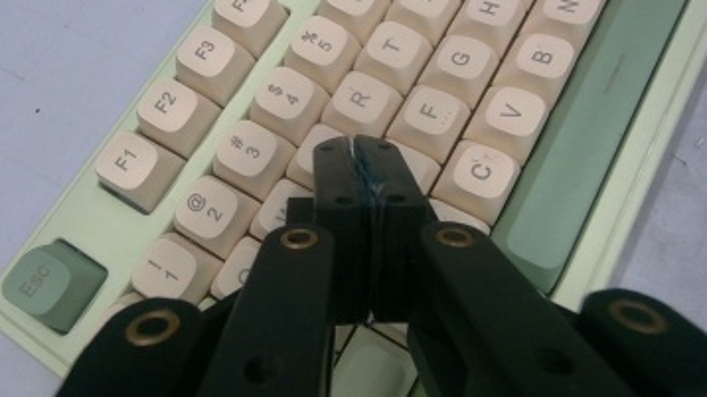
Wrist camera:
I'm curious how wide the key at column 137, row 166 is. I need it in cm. About 2.0 cm
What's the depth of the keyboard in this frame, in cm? About 11.6 cm
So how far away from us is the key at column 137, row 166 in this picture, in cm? About 11.5 cm
